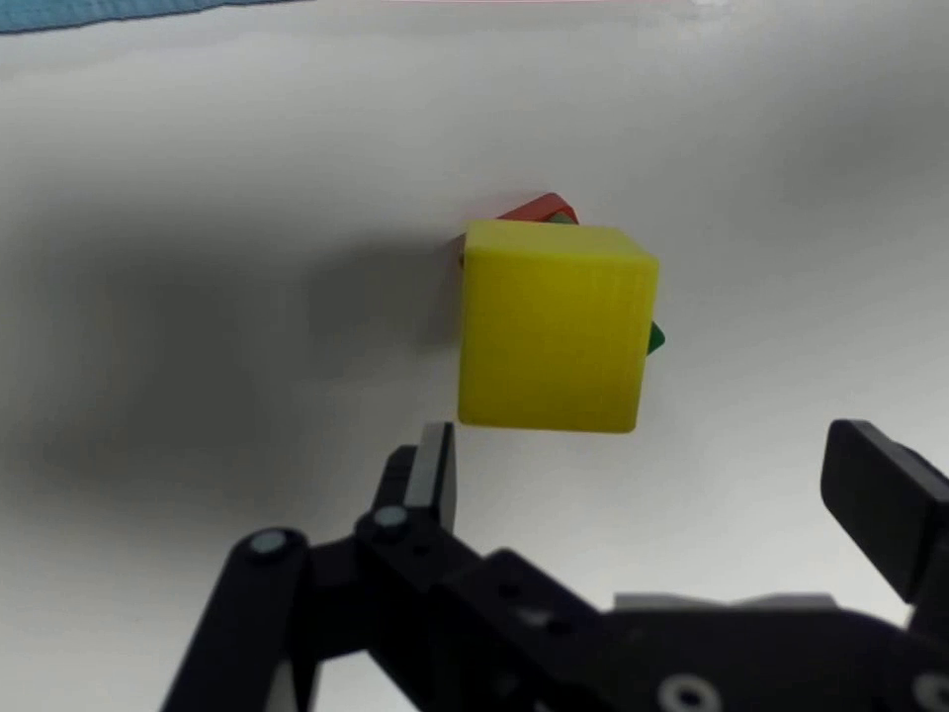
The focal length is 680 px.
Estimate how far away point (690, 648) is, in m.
0.079
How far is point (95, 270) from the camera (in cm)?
31.8
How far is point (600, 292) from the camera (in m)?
0.170
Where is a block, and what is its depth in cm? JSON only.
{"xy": [558, 278], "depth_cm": 16.9}
